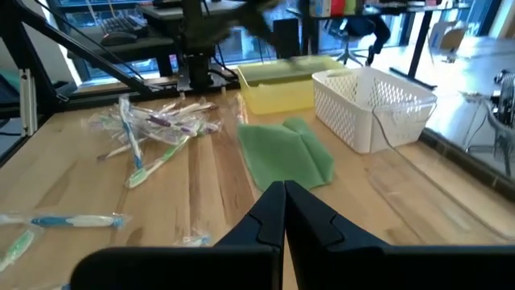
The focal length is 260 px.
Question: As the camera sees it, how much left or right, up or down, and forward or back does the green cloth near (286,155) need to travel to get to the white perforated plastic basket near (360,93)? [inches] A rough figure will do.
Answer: right 7 inches, up 5 inches, forward 6 inches

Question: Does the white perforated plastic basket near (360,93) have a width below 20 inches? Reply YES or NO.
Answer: YES

